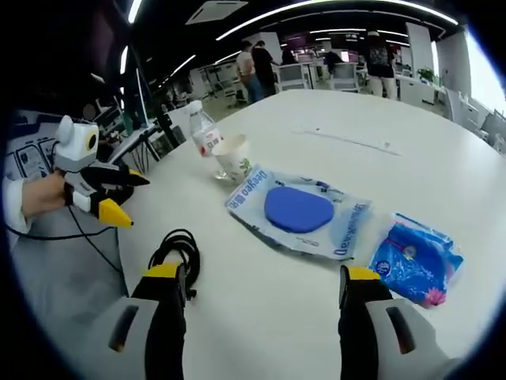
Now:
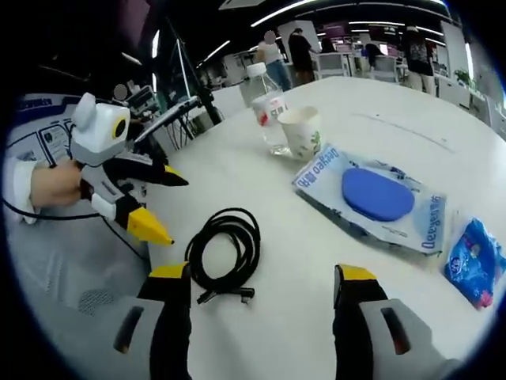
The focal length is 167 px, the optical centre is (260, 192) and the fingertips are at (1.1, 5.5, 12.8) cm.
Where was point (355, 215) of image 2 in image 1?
[272, 229]
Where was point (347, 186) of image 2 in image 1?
[269, 204]
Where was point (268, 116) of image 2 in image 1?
[205, 148]
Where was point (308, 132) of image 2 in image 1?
[237, 160]
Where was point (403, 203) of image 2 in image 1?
[321, 215]
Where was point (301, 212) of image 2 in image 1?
[231, 229]
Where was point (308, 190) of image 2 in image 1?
[236, 210]
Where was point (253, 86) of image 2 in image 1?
[193, 122]
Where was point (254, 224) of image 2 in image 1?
[192, 241]
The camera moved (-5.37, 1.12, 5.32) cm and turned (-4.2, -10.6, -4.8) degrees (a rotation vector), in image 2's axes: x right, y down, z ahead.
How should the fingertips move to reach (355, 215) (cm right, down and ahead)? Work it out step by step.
Match in image 1: (272, 229)
Lens distortion: too large to triangulate
Depth by eye ~ 16.6 cm
Right of the camera ~ 10.7 cm
Down from the camera ~ 2.6 cm
From the fingertips = (right, down, depth) - fingertips = (10.7, 2.6, 16.6) - (1.1, 5.5, 12.8) = (9.6, -2.9, 3.8) cm
Between the fingers? no
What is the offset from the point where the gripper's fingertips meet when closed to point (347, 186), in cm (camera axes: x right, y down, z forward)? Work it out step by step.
Match in image 1: (269, 204)
Lens distortion: too large to triangulate
Depth by eye ~ 19.8 cm
Right of the camera ~ 11.3 cm
Down from the camera ~ -0.9 cm
From the fingertips = (right, down, depth) - fingertips = (11.3, -0.9, 19.8) - (1.1, 5.5, 12.8) = (10.2, -6.4, 7.0) cm
Between the fingers? no
